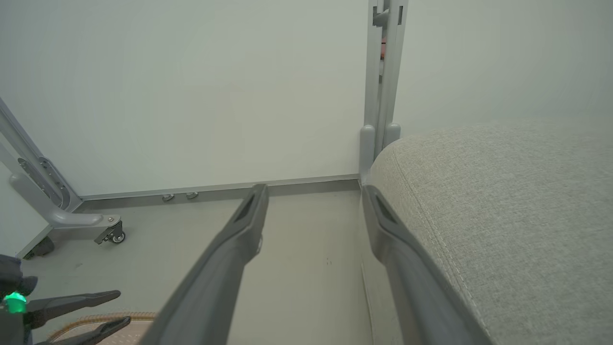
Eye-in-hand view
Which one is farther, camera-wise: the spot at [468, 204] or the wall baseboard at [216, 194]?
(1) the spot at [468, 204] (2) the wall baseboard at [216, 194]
(2)
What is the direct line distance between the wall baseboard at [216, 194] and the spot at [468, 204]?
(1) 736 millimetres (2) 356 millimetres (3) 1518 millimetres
(1)
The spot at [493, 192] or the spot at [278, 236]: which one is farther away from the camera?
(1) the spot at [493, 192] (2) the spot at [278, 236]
(2)
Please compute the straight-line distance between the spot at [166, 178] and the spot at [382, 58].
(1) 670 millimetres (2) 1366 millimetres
(1)
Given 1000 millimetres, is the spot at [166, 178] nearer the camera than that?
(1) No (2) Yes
(2)
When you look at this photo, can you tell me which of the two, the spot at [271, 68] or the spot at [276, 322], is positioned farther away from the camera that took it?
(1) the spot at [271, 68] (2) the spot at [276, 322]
(1)
